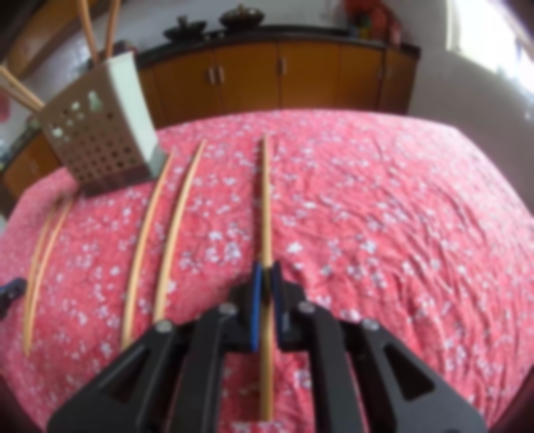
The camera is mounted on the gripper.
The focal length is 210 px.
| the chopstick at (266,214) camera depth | 159 millimeters. |
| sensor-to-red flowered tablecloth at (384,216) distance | 154 millimeters. |
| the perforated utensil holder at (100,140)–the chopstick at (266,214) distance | 188 millimeters. |
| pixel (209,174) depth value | 201 millimeters. |
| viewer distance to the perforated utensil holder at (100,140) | 150 millimeters. |
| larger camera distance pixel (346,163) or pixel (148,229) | Pixel (346,163). |
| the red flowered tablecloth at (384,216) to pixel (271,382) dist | 149 millimeters. |
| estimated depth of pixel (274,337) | 102 millimeters. |
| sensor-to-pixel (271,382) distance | 84 millimeters. |
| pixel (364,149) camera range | 224 millimeters. |
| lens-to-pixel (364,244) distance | 139 millimeters. |
